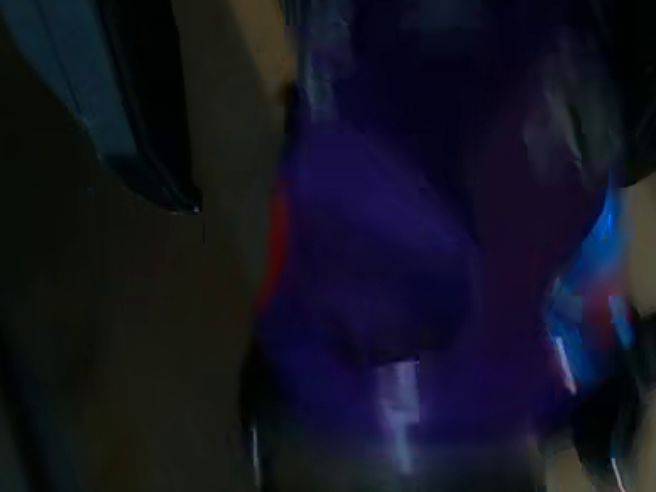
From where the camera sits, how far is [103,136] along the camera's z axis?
81mm

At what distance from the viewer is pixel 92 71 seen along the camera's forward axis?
0.240ft

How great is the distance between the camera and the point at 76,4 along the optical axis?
66 millimetres

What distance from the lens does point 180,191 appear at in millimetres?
90
